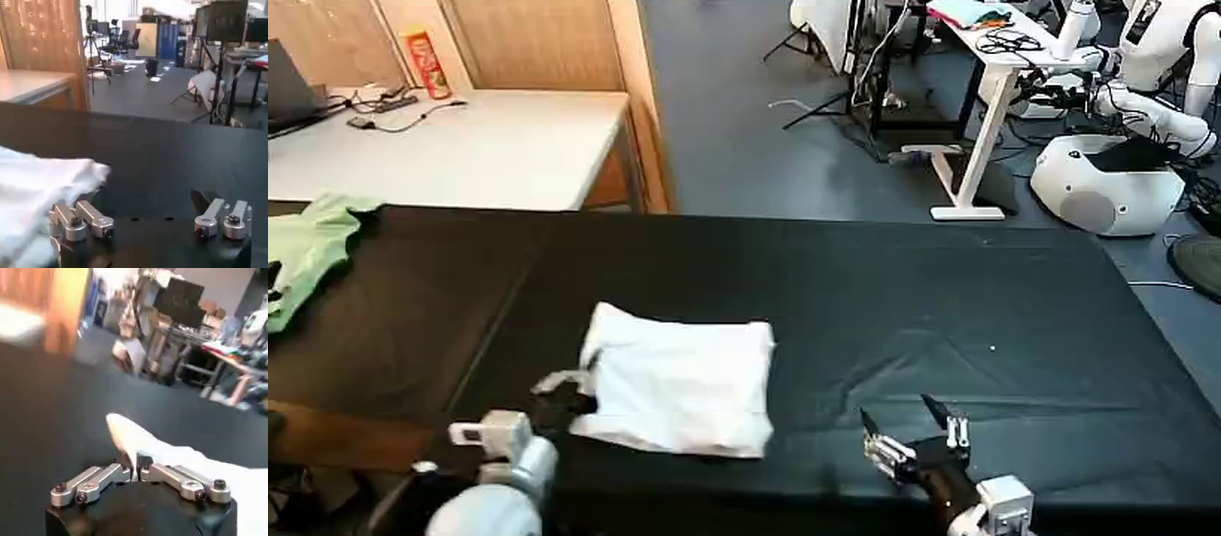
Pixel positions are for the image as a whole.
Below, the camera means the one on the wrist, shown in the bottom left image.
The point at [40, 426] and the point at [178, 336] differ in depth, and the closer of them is the point at [40, 426].
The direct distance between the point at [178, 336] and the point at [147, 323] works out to 150.4 centimetres.
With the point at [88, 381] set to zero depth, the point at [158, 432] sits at -9.5 centimetres.
